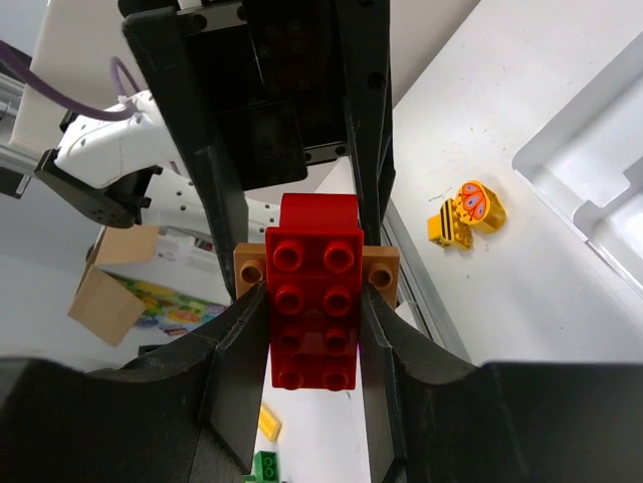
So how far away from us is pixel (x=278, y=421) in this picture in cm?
67.6 cm from the camera.
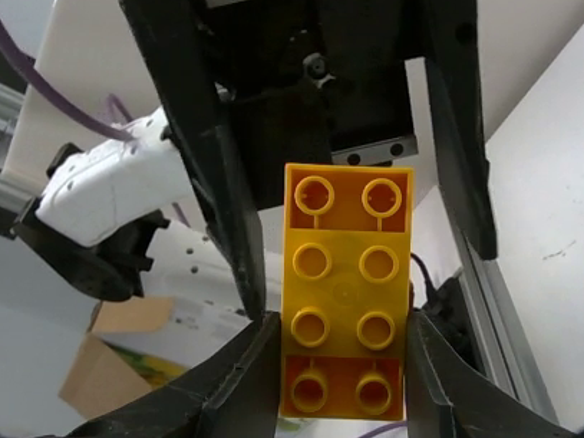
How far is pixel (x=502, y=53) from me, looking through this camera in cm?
70.5 cm from the camera.
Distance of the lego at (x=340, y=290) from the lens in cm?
Somewhere near 13.4 cm.
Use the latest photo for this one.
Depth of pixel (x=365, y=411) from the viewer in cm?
13.0 cm from the camera.
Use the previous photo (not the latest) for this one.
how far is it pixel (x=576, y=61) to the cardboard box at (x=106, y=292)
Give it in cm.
That's roughly 78.4 cm.
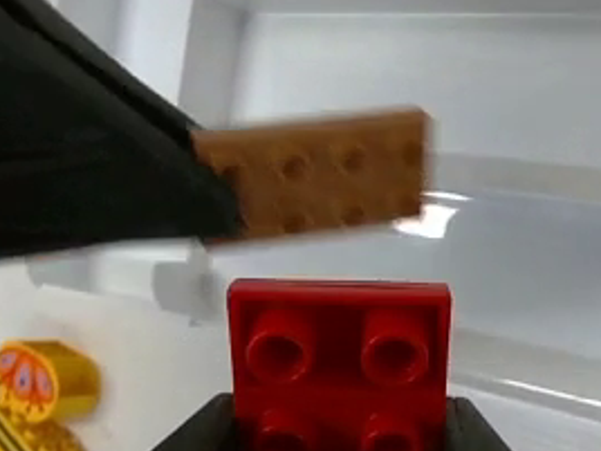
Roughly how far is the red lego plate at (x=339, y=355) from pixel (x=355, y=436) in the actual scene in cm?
1.3 cm
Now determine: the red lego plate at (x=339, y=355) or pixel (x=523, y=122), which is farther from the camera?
Pixel (x=523, y=122) is further.
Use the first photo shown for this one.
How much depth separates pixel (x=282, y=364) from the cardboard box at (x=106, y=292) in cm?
That's about 54.9 cm.
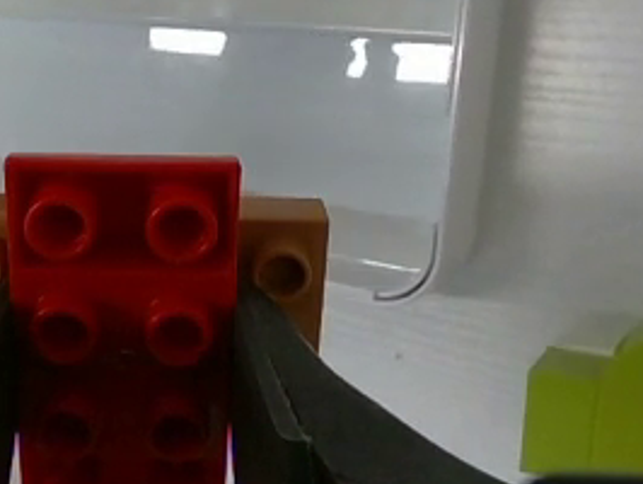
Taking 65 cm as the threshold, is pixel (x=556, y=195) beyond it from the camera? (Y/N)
N
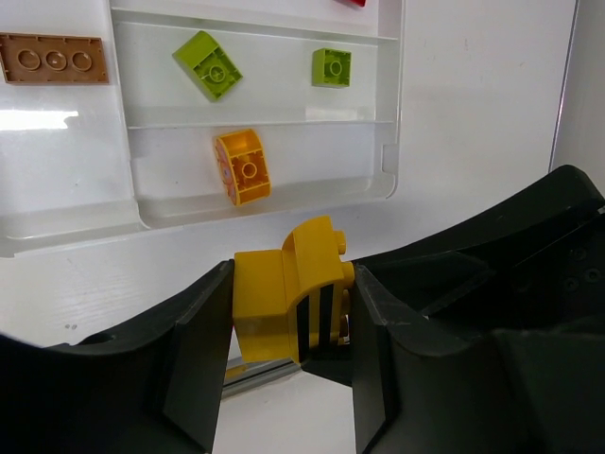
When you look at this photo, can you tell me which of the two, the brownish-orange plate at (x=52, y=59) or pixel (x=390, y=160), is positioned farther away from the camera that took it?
It would be pixel (x=390, y=160).
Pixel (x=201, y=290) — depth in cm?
Depth: 11.0 cm.
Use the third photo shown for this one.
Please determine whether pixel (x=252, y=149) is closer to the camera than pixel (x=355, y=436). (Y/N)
N
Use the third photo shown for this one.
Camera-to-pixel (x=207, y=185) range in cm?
23.1 cm.
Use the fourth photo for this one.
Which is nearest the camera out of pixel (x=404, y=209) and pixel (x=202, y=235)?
Pixel (x=202, y=235).
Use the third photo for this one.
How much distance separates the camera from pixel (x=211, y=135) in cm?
Pixel (x=211, y=135) sits about 23.5 cm away.
